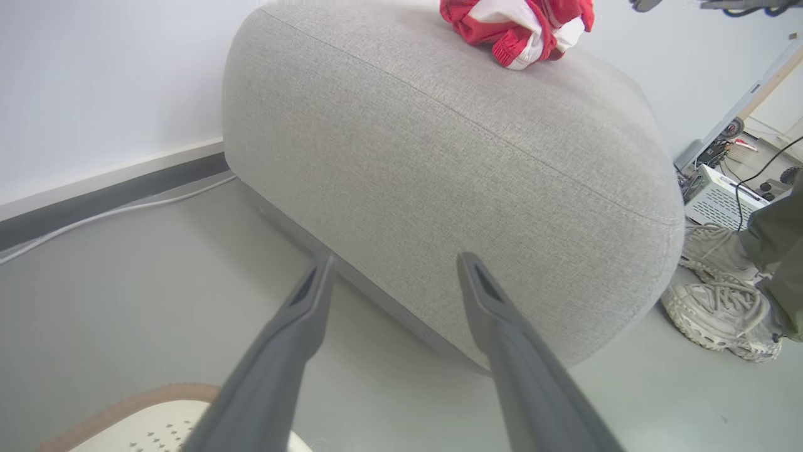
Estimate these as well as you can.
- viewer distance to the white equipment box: 100 centimetres
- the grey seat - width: 33 centimetres
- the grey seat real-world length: 52 centimetres
